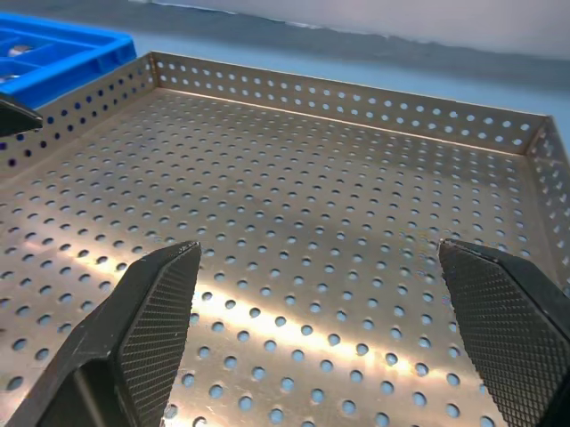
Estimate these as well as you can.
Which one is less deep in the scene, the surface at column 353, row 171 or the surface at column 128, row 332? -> Going with the surface at column 128, row 332.
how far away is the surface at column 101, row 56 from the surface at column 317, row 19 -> Around 38.9 centimetres.
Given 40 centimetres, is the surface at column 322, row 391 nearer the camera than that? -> Yep
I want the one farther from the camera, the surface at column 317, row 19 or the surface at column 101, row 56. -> The surface at column 317, row 19, I'd say.
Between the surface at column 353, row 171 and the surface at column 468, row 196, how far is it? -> Best guess: 10.1 centimetres.
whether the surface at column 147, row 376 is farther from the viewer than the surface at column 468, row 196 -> Nope
